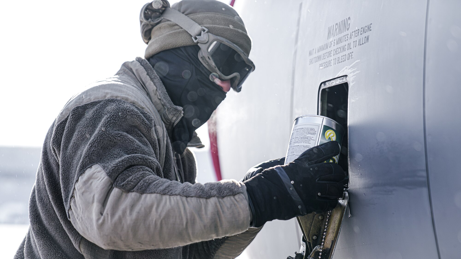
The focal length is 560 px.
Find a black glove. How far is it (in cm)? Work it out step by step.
Location: (296, 186)
Edges: (250, 208), (340, 167)
Span in the image = √((340 - 250)² + (208 - 167)²) = 99 px
True span ≈ 20.8 cm
Depth = focal length × true span / span in the image = 560 × 20.8 / 99 = 117.7 cm
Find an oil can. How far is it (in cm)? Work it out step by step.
Location: (312, 135)
Edges: (288, 144), (339, 124)
Span in the image = √((339 - 288)² + (144 - 124)²) = 55 px
True span ≈ 12.3 cm
Depth = focal length × true span / span in the image = 560 × 12.3 / 55 = 125.2 cm
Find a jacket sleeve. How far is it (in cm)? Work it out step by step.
Location: (135, 184)
Edges: (54, 134), (231, 235)
Span in the image = √((231 - 54)² + (235 - 134)²) = 204 px
True span ≈ 40.6 cm
Depth = focal length × true span / span in the image = 560 × 40.6 / 204 = 111.5 cm
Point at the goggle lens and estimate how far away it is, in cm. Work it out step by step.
Location: (229, 62)
Edges: (211, 44), (245, 78)
Span in the image = √((245 - 211)² + (78 - 44)²) = 48 px
True span ≈ 13.6 cm
Depth = focal length × true span / span in the image = 560 × 13.6 / 48 = 158.7 cm
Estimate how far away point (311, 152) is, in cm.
120.8
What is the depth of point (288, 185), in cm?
118.8
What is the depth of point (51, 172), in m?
1.288
